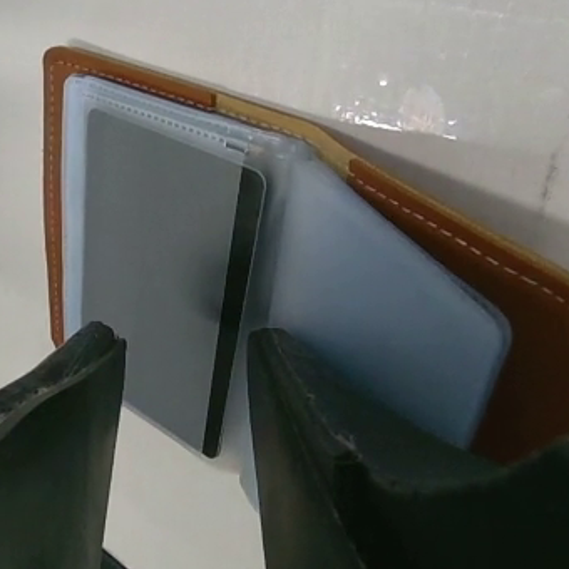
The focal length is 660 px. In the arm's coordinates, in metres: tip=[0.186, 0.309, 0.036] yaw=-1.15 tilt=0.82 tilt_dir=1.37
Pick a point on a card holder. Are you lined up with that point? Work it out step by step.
Card holder: pixel (559, 345)
Where the gripper would land if it went straight down: (227, 312)
Gap right in the image ≈ 0.070 m
Gap up in the image ≈ 0.020 m, ignoring height (the point only appears below the landing spot because of the viewpoint)
Image right, in the arm's axes = (cos(yaw), sin(yaw)) = (cos(-1.15), sin(-1.15)) = (0.408, -0.913)
Image up, in the arm's axes = (-sin(yaw), cos(yaw)) = (0.913, 0.408)
Move = gap right × image right + gap up × image up = 0.070 × (0.408, -0.913) + 0.020 × (0.913, 0.408) = (0.047, -0.056) m
New position = tip + move = (0.186, 0.309) + (0.047, -0.056) = (0.233, 0.253) m
Distance to move = √(0.047² + (-0.056)²) = 0.073 m
Lined up (within 0.02 m)? 0.073 ≥ 0.02, so no
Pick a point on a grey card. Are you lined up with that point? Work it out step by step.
Grey card: pixel (159, 270)
Where the gripper would land if it went straight down: (227, 312)
Gap right in the image ≈ -0.022 m
Gap up in the image ≈ 0.004 m
Image right, in the arm's axes = (cos(yaw), sin(yaw)) = (cos(-1.15), sin(-1.15)) = (0.408, -0.913)
Image up, in the arm's axes = (-sin(yaw), cos(yaw)) = (0.913, 0.408)
Move = gap right × image right + gap up × image up = -0.022 × (0.408, -0.913) + 0.004 × (0.913, 0.408) = (-0.005, 0.022) m
New position = tip + move = (0.186, 0.309) + (-0.005, 0.022) = (0.181, 0.331) m
Distance to move = √((-0.005)² + 0.022²) = 0.023 m
Lined up (within 0.02 m)? 0.023 ≥ 0.02, so no
